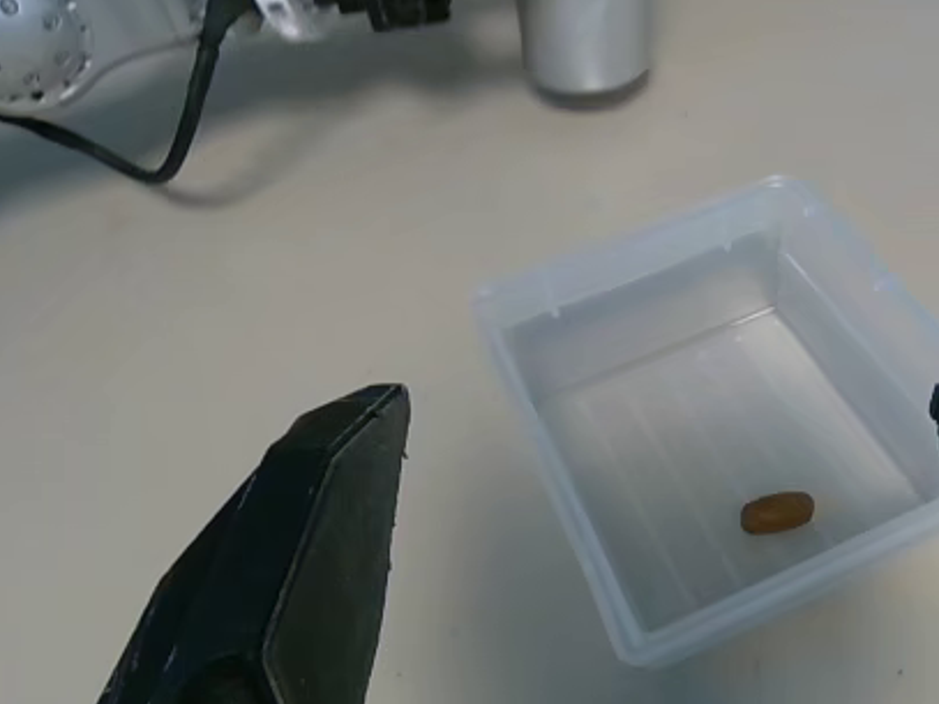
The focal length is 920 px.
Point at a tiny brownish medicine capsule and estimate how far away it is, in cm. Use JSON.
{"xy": [776, 515], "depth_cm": 24.6}
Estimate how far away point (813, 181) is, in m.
0.342
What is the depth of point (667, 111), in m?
0.385
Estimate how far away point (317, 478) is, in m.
0.103
